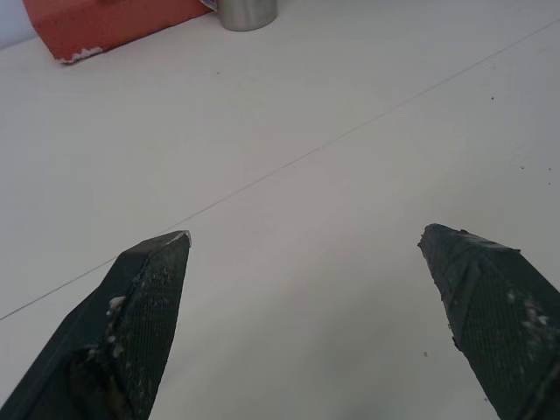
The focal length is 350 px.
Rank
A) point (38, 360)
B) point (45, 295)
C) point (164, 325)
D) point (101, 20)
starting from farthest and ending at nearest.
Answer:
point (101, 20) → point (45, 295) → point (164, 325) → point (38, 360)

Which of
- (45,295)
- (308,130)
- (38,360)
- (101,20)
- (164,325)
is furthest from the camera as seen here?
(101,20)

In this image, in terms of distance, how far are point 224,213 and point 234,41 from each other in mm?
244

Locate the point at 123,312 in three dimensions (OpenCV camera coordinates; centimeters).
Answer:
(-2.8, 1.8, 6.2)

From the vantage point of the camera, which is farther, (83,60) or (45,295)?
(83,60)

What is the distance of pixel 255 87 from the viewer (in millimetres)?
326

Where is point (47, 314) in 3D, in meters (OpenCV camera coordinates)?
(-0.141, 0.063, 0.207)

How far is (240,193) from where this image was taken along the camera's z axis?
9.66 inches

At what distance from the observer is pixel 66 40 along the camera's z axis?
1.250ft

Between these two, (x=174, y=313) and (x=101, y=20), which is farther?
(x=101, y=20)

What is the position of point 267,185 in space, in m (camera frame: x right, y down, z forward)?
(-0.009, -0.019, 0.247)

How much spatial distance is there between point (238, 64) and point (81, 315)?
0.343 m

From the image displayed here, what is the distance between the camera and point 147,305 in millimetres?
70

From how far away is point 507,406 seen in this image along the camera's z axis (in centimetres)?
6.7

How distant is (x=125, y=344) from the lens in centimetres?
6.2

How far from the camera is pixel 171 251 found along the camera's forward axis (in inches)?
3.43

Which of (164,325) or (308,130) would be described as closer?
(164,325)

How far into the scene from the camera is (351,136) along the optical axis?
0.268 m

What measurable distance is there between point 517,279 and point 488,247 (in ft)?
0.038

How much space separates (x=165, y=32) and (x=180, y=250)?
0.412 metres

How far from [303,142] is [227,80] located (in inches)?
4.90

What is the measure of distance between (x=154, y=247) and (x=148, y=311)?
1.6 centimetres

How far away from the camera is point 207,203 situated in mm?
243
